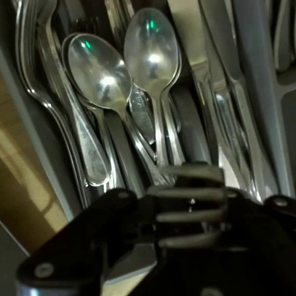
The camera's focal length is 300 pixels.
Guess how far the metal fork located at x=187, y=216 is from the lens.
=> About 10.4 cm.
quick q: the surface at x=194, y=173 under 26 cm from the cam?
=> Yep.
How far from the camera would you say the surface at x=127, y=82 is?
=> About 23.1 cm.
